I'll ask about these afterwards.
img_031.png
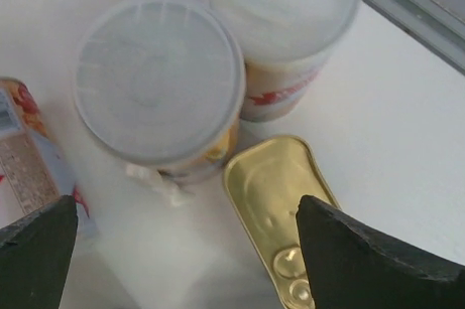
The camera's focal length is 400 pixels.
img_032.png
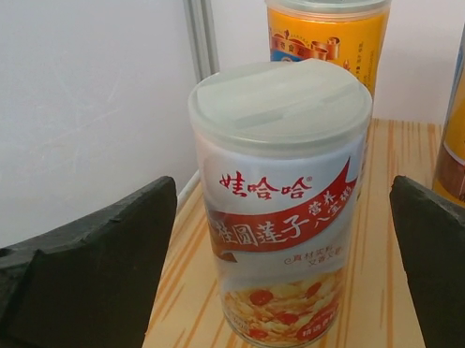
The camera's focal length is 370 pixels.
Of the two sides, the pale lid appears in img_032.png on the right.
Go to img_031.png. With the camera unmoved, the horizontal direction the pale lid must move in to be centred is right.
